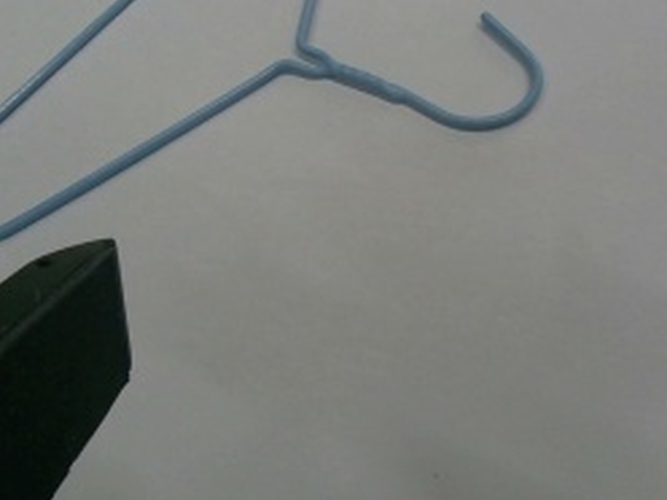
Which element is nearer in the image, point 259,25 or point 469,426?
point 469,426

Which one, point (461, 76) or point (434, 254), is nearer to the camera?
point (434, 254)

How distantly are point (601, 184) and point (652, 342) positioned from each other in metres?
0.06

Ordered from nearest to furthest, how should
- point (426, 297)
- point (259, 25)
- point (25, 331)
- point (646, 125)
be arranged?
point (25, 331)
point (426, 297)
point (646, 125)
point (259, 25)

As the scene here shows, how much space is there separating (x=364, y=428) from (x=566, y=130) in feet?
0.42

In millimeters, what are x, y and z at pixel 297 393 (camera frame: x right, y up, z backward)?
(-11, -42, -175)

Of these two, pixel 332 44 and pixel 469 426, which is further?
pixel 332 44

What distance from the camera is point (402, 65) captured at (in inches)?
9.36

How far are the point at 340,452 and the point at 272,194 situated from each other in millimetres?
94

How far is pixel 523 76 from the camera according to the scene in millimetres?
227

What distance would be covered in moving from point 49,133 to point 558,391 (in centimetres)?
21.8

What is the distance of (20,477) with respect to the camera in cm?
6.7

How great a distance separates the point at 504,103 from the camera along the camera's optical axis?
221 mm

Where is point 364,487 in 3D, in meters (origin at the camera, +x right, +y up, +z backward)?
(0.009, -0.064, -0.159)

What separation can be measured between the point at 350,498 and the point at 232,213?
0.343ft

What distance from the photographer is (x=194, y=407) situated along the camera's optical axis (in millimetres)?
177

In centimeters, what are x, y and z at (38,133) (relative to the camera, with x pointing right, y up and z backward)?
(-12.3, 4.9, -24.6)

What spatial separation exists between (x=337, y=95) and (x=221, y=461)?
143 mm

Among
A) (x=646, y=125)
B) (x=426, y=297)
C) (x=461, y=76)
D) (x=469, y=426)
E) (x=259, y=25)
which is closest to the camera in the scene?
(x=469, y=426)

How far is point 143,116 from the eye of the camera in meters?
0.24

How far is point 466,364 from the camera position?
172 millimetres

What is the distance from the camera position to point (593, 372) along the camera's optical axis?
0.544 feet

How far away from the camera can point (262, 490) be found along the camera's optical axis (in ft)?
0.53
